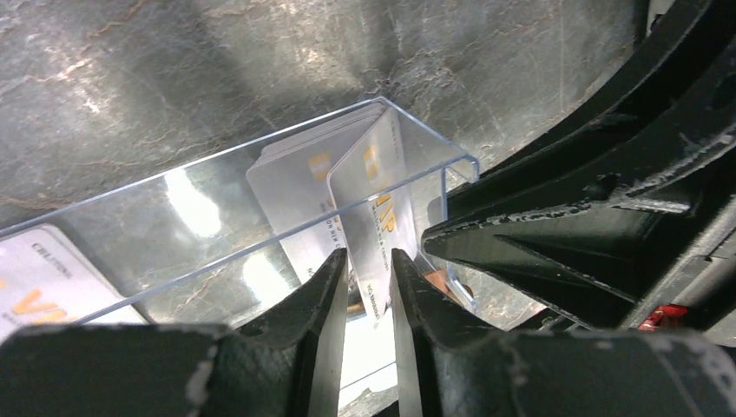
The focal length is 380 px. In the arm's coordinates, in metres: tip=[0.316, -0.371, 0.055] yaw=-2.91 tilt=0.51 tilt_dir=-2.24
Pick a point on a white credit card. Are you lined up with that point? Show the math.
White credit card: at (55, 288)
Going straight down, the gripper lands at: (363, 248)
Gap right in the image ≈ -0.118 m
Gap up in the image ≈ -0.010 m
Image right, in the arm's axes = (cos(yaw), sin(yaw)) = (cos(-2.91), sin(-2.91)) = (-0.973, -0.230)
Image up, in the arm's axes = (-sin(yaw), cos(yaw)) = (0.230, -0.973)
Move = gap right × image right + gap up × image up = -0.118 × (-0.973, -0.230) + (-0.010) × (0.230, -0.973) = (0.113, 0.037) m
New position = tip + move = (0.316, -0.371) + (0.113, 0.037) = (0.429, -0.334) m
Length of the move = √(0.113² + 0.037²) = 0.119 m
Lined up (within 0.02 m)? 0.119 ≥ 0.02, so no
